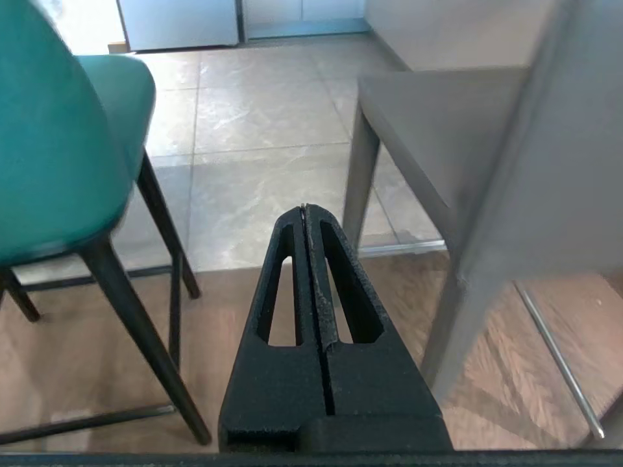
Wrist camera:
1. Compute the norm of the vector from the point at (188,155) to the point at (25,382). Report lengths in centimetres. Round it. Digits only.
92
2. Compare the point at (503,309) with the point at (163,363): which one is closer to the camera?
point at (163,363)
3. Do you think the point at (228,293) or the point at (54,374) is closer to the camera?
point at (54,374)
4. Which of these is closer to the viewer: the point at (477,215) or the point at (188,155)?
point at (477,215)
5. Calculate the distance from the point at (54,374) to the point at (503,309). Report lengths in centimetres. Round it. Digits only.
105
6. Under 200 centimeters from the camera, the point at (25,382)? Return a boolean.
true
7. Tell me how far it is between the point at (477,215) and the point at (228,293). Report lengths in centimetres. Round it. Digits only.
79
